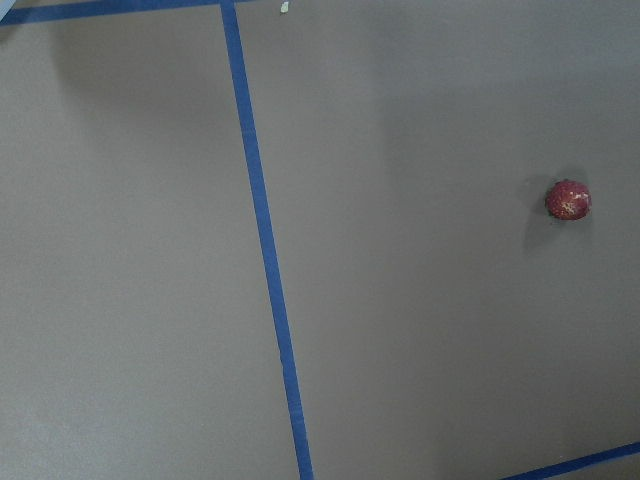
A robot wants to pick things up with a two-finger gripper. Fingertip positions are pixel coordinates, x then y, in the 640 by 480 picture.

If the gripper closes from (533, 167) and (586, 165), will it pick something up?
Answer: No

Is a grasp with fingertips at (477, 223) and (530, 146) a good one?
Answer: No

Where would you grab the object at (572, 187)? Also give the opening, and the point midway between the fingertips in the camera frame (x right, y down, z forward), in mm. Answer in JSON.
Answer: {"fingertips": [[521, 200], [597, 196]], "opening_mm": 65, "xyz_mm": [184, -34, 357]}

